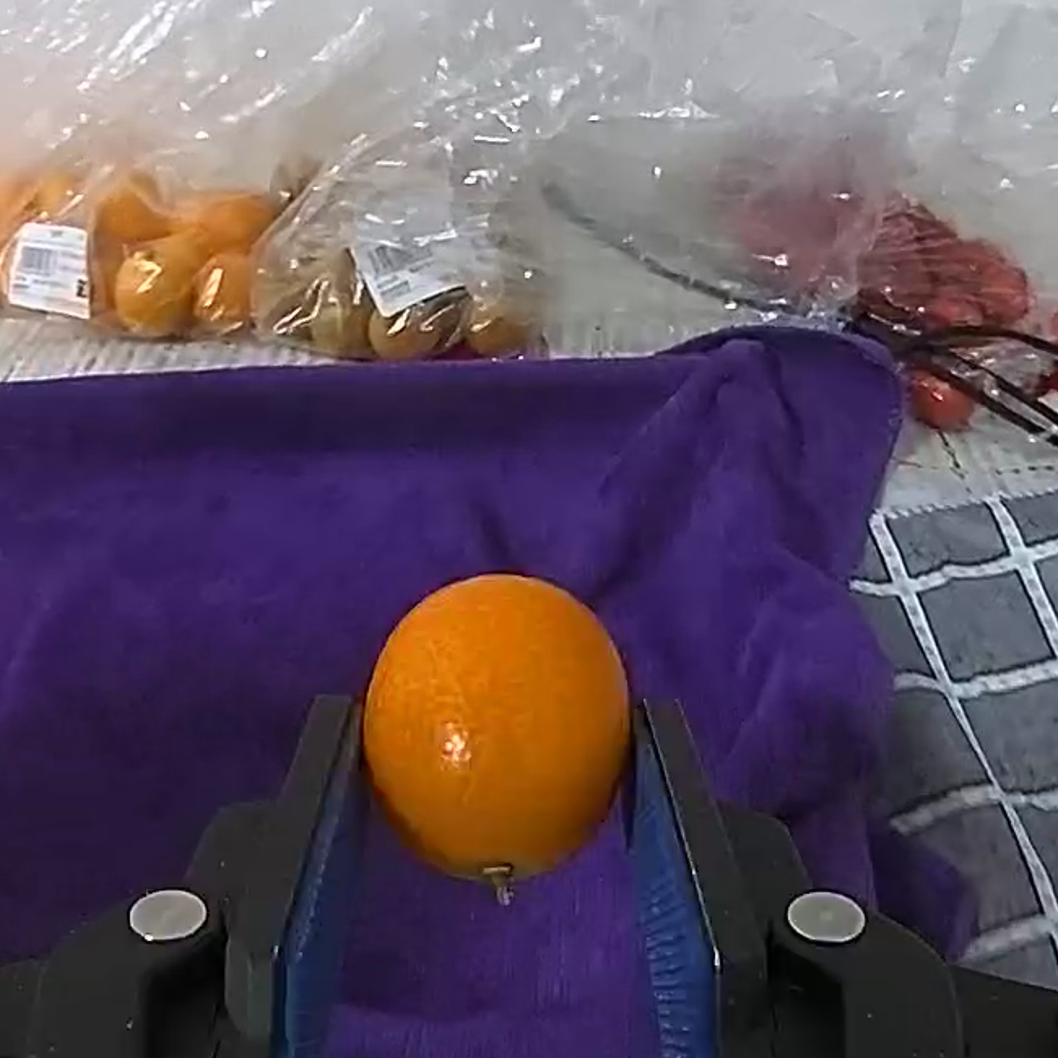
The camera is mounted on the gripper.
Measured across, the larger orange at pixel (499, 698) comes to three centimetres.
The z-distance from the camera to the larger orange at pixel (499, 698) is eleven centimetres.
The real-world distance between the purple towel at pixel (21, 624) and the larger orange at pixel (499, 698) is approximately twenty-three centimetres.
